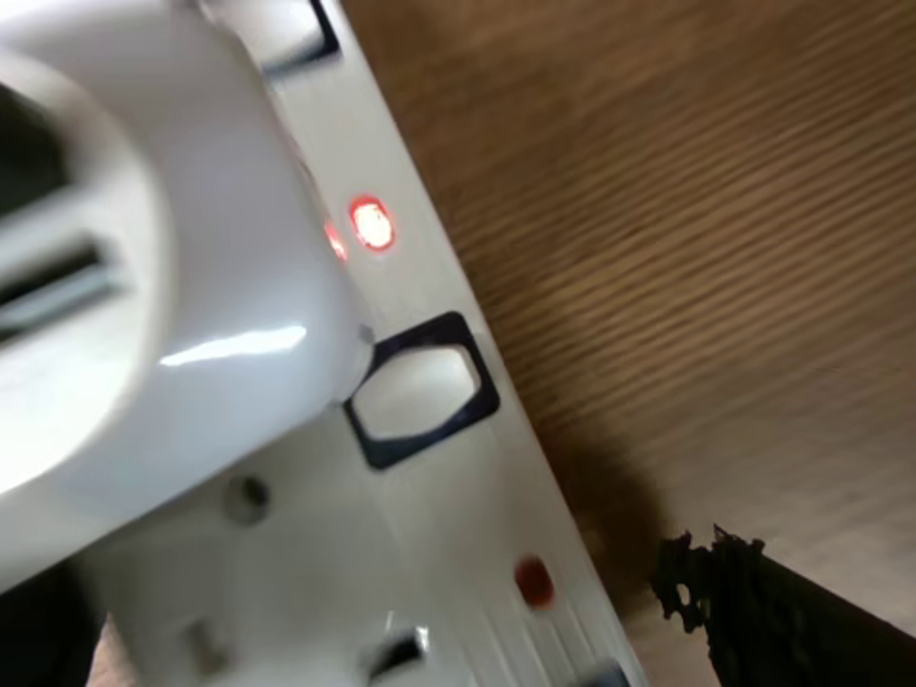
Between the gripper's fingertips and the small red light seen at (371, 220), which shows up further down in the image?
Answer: The gripper's fingertips.
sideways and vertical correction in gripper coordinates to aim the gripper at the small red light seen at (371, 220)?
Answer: 0.5cm to the left, then 5.1cm up.
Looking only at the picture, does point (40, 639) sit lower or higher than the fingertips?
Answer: Lower.
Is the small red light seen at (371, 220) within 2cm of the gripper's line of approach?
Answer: No.
